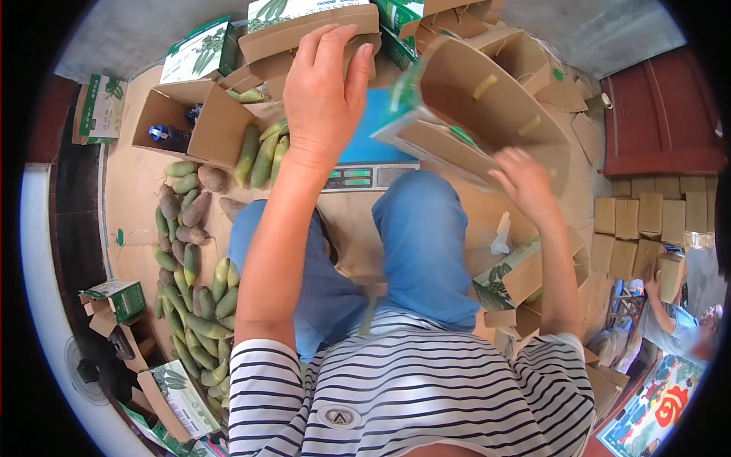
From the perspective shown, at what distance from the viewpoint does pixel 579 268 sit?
1.891ft

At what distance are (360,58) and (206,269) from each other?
0.912m

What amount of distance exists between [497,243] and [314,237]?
69.7 cm

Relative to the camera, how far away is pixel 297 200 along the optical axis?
0.207 meters

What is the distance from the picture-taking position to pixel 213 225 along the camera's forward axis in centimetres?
71.0

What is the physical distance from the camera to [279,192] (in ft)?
0.692

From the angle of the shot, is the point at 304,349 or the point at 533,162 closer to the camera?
the point at 533,162

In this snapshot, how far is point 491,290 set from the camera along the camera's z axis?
646 mm

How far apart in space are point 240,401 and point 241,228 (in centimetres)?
20.9

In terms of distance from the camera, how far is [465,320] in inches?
16.27

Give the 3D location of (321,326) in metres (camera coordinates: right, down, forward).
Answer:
(-0.095, 0.169, 0.350)

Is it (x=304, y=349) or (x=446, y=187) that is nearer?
(x=446, y=187)

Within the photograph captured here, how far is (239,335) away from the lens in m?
0.229

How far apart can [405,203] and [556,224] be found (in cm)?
22.6

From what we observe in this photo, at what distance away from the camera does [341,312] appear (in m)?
0.406

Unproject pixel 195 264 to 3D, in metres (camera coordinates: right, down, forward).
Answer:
(-0.710, 0.158, 0.694)

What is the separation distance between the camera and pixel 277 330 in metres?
0.245

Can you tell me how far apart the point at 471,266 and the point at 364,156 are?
21.46 inches

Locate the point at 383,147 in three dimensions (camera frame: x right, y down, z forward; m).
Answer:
(0.012, -0.198, 0.595)

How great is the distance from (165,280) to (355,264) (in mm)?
819
